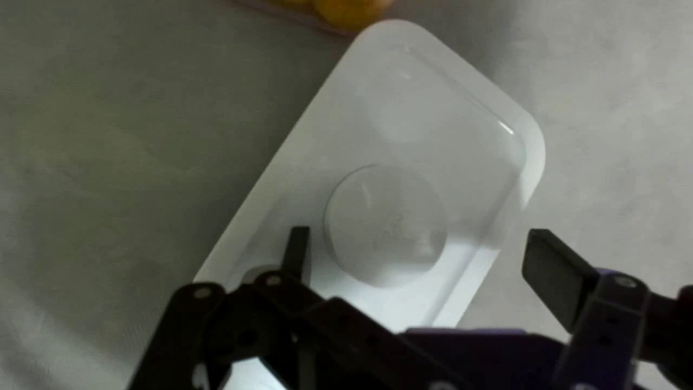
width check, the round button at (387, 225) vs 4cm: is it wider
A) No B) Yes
B) Yes
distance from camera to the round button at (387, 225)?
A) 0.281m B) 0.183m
B) 0.183m
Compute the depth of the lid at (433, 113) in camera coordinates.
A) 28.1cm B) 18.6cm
B) 18.6cm
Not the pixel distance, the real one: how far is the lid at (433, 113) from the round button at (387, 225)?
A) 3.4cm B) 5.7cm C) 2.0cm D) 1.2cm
B) 5.7cm
